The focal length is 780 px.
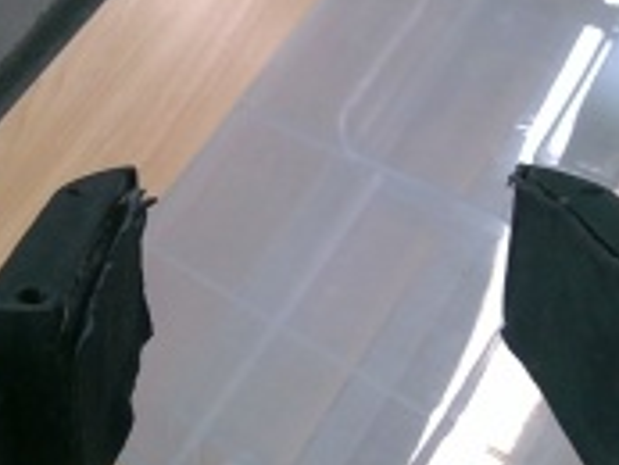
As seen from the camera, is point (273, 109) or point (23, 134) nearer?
point (273, 109)

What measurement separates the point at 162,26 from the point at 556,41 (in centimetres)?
24.7

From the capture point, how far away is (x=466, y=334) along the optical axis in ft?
1.146

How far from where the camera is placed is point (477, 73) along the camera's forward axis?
414 millimetres

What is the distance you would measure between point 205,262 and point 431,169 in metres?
0.124

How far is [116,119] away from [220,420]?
0.208 m

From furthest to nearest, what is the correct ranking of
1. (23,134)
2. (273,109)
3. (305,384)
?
1. (23,134)
2. (273,109)
3. (305,384)

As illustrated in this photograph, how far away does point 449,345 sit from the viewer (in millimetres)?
349

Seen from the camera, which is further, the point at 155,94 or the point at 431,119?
the point at 155,94

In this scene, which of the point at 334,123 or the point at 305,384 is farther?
the point at 334,123

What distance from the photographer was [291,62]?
1.487ft

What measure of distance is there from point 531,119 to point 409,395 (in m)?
0.151

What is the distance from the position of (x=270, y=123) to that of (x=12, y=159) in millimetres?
173

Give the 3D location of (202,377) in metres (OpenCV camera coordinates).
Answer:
(-0.052, 0.068, 0.370)

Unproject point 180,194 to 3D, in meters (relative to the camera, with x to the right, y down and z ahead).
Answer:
(-0.072, -0.021, 0.427)

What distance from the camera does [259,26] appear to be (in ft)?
1.570

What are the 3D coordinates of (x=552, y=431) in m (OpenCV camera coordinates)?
(0.096, 0.078, 0.322)

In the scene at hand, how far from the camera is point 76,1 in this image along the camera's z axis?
4.845ft

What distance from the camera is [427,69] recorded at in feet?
1.393

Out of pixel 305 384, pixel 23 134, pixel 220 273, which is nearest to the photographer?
pixel 305 384

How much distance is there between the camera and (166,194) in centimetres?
43.0

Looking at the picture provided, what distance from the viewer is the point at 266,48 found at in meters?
0.468

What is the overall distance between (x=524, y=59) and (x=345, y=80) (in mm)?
96
